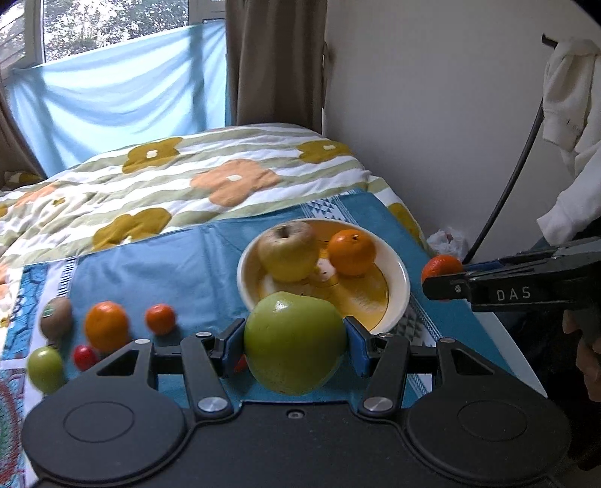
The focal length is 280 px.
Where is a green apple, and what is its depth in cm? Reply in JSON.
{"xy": [295, 336], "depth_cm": 11.4}
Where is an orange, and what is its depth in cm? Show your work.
Position in the image: (351, 249)
Endpoints: (328, 258), (375, 246)
Span in pixels = √((375 − 328)² + (258 − 246)²) = 49 px
Real span ≈ 5.9 cm
Distance from the camera = focal length × real span ÷ span in pixels = 280 × 5.9 ÷ 49 = 33.7 cm
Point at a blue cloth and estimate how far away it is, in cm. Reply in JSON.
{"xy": [141, 90], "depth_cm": 113.9}
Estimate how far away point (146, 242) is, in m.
0.40
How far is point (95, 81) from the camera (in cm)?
96.7
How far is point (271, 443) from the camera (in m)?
0.05
